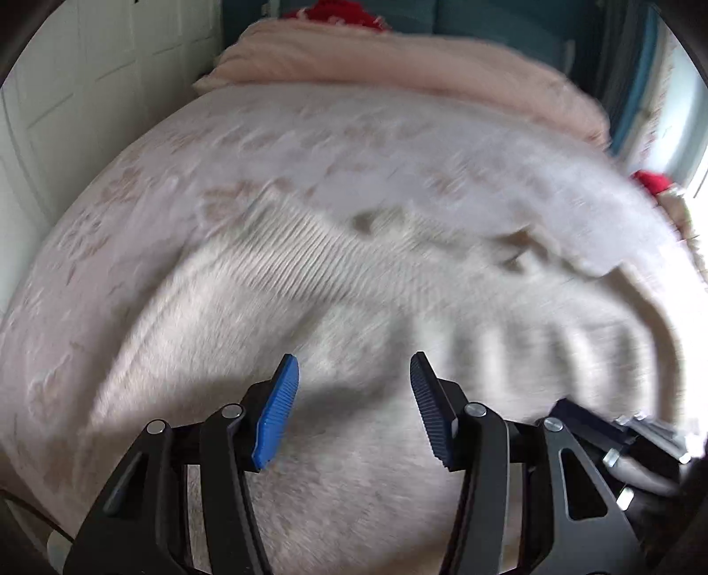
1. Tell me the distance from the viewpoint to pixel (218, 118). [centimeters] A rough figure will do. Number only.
42
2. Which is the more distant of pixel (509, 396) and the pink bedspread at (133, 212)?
pink bedspread at (133, 212)
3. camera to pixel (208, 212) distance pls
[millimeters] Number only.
245
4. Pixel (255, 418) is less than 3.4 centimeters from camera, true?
no
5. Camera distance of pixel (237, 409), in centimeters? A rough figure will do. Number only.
7
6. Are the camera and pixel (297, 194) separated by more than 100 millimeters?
yes
